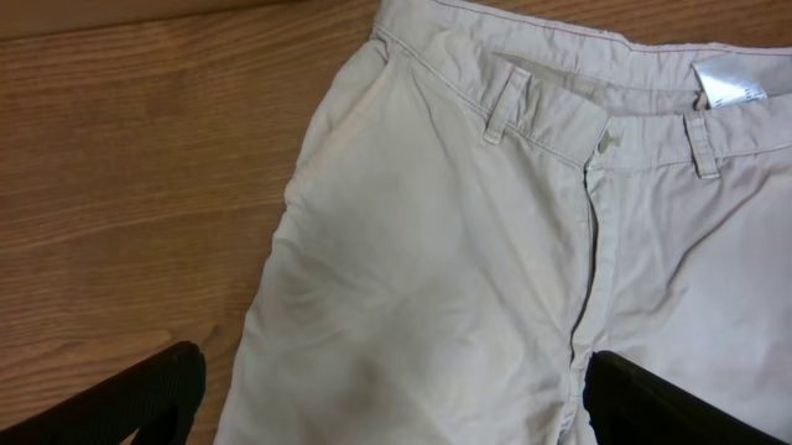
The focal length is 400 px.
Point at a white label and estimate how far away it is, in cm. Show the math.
Location: (730, 85)
Endpoints: (725, 54), (734, 103)
Size in pixels = sqrt((734 - 725)^2 + (103 - 54)^2) = 50 px
Actual size ≈ 4.2 cm
Depth = focal length * actual size / size in pixels = 400 * 4.2 / 50 = 33.6 cm
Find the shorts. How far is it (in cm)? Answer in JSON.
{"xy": [537, 218], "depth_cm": 32.3}
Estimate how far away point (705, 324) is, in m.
0.317
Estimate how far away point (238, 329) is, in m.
0.320
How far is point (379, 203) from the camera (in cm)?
32.5
